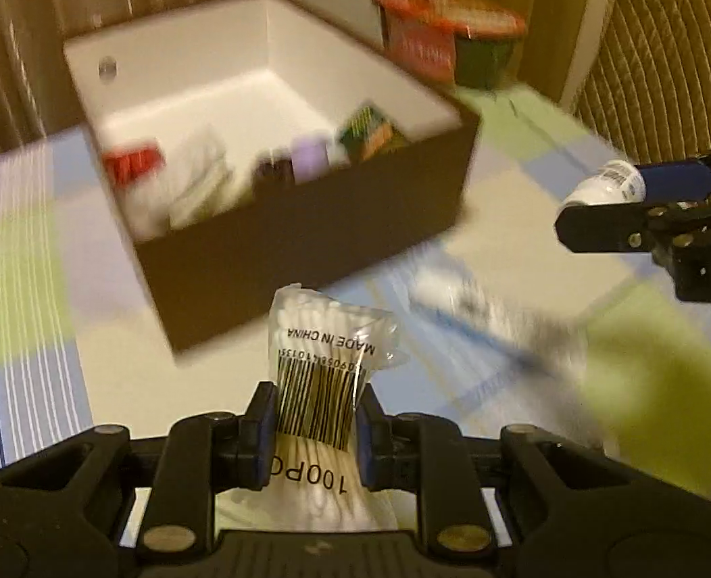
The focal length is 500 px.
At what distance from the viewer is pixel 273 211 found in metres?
0.266

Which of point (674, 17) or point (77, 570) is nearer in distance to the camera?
point (77, 570)

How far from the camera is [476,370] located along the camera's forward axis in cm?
32.5

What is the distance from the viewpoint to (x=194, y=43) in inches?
18.88

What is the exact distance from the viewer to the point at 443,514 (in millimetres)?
68

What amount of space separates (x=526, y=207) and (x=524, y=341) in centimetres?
15.9

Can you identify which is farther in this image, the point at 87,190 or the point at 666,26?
the point at 666,26

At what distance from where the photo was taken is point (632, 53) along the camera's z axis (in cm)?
76.5

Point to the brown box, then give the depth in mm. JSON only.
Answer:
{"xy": [301, 238], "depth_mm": 296}

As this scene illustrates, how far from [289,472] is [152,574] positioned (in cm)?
7.6

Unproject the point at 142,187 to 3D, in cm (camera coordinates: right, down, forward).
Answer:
(-17.4, -8.3, 38.1)

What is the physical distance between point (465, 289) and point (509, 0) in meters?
0.671

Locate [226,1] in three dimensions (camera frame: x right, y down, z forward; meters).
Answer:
(-0.134, -0.308, 0.464)

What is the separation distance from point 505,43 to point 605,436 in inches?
16.75

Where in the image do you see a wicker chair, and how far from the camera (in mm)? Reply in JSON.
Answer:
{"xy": [693, 56], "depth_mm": 667}

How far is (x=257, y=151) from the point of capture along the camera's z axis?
0.458 m

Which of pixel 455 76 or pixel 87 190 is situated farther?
pixel 455 76

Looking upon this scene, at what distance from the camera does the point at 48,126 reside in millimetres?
1166

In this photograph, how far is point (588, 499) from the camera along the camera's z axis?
0.068 m

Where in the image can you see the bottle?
(607, 182)
